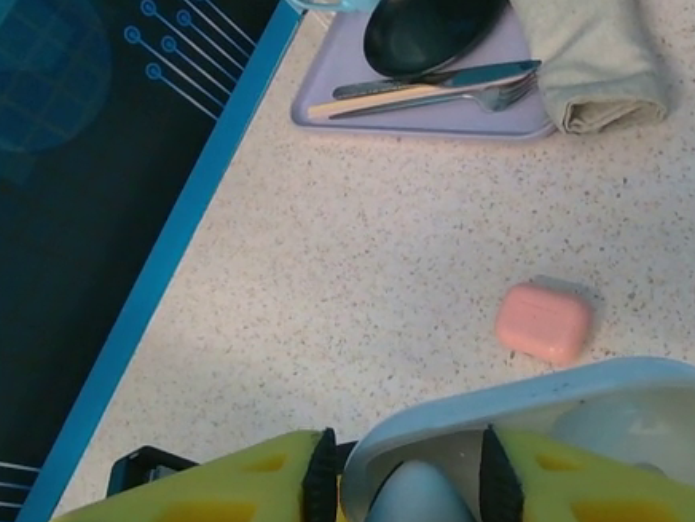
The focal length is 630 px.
viewer distance to the point at [27, 149] (millimeters):
624
viewer distance to the open white case located at [588, 415] (millimeters):
108
viewer distance to the point at [668, 192] (millimeters):
390
viewer distance to the point at [405, 321] (millimeters):
473
viewer distance to the point at [636, 342] (millimeters):
366
viewer distance to the point at [450, 139] (millimeters):
520
depth at the point at [622, 259] (millimeters):
391
